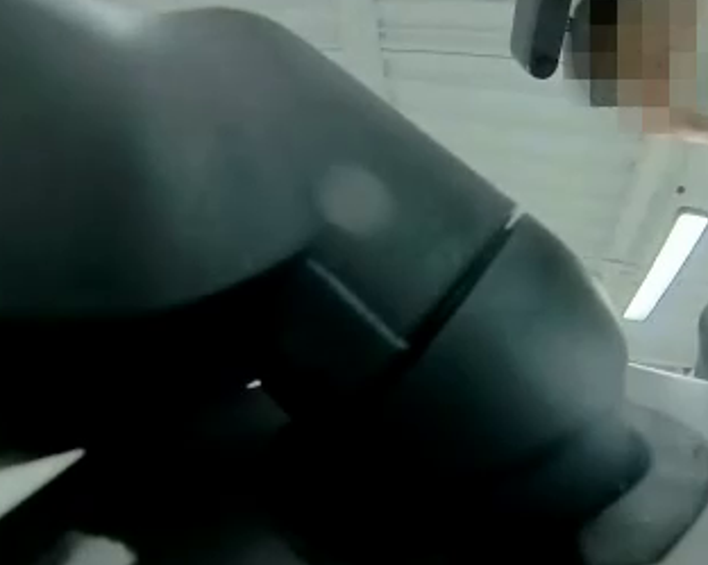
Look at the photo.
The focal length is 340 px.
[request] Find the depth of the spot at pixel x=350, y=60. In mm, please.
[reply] 1916
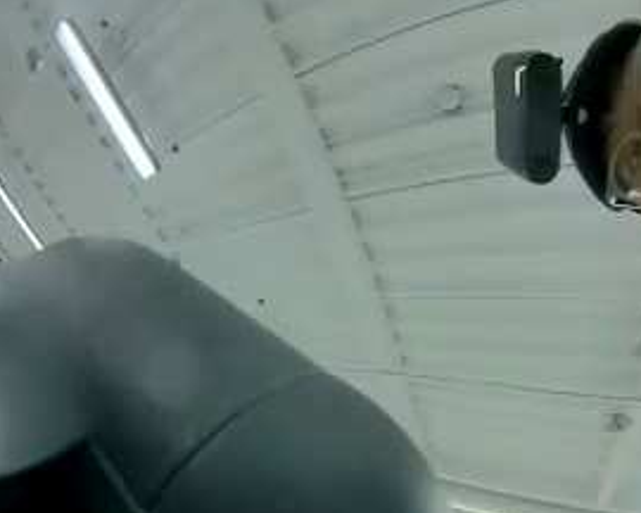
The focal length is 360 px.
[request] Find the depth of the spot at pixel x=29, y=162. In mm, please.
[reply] 3745
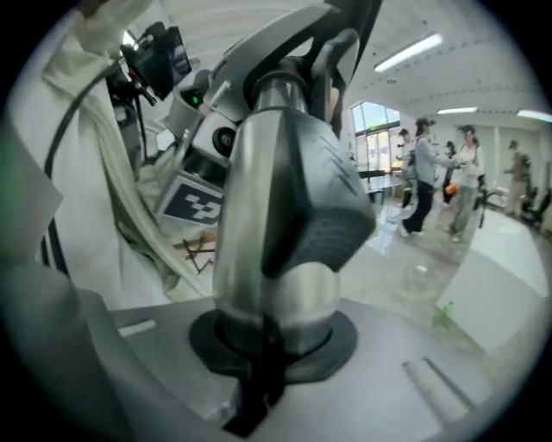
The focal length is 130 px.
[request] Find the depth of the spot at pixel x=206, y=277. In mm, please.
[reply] 1378
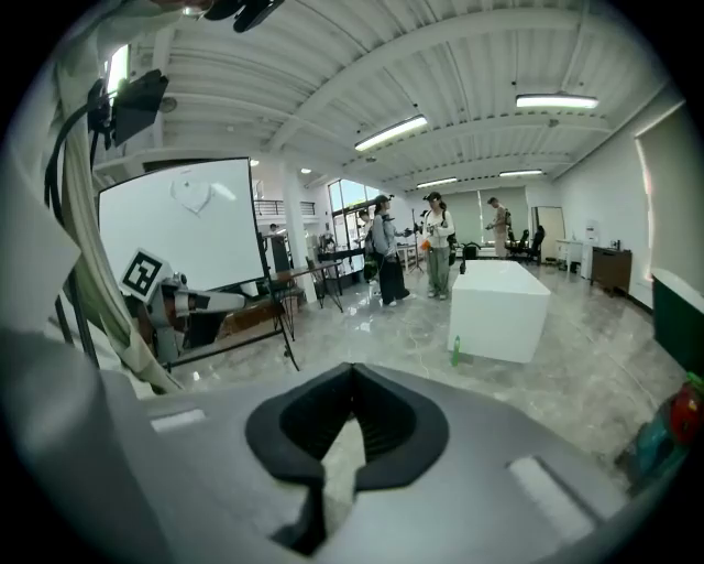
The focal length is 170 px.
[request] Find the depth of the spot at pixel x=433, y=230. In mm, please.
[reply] 2159
